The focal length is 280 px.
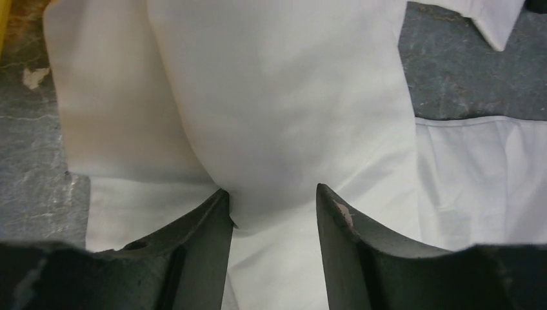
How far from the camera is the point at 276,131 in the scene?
15.2cm

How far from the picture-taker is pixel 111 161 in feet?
0.431

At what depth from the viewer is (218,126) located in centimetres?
14.0

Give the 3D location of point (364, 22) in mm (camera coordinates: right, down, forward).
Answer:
(49, -76, 159)

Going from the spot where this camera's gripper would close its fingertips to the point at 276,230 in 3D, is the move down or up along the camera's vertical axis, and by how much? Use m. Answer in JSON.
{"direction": "down", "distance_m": 0.030}

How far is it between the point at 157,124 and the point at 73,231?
0.216ft

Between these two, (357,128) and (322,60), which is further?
(357,128)

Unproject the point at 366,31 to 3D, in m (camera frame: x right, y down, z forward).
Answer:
(0.051, -0.072, 0.161)

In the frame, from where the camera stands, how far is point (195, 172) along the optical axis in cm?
15.0

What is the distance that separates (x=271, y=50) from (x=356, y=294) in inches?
4.48

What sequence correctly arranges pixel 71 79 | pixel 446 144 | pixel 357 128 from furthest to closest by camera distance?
pixel 446 144 > pixel 357 128 > pixel 71 79

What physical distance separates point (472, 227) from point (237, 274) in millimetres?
261

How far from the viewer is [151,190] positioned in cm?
14.3

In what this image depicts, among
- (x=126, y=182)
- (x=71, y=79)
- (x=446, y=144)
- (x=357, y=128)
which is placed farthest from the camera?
(x=446, y=144)

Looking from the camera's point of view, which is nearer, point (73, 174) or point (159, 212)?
point (73, 174)

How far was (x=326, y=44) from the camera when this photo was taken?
15.2cm

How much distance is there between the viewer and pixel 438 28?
0.628 feet

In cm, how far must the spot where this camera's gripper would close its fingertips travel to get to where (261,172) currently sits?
1.3

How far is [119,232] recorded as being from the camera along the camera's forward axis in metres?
0.143

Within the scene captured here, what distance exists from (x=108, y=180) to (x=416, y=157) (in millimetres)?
207

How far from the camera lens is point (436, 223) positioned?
264 mm

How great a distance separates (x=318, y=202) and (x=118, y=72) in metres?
0.108

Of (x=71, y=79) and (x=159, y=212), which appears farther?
(x=159, y=212)

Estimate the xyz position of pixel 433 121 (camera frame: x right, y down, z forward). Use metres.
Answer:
(0.123, -0.027, 0.218)

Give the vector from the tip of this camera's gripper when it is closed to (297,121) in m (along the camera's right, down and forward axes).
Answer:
(0.013, -0.038, 0.007)

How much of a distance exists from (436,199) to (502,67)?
125 millimetres

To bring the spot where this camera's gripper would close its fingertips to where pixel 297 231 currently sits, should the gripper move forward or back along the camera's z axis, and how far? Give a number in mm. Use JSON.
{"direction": "forward", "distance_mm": 42}
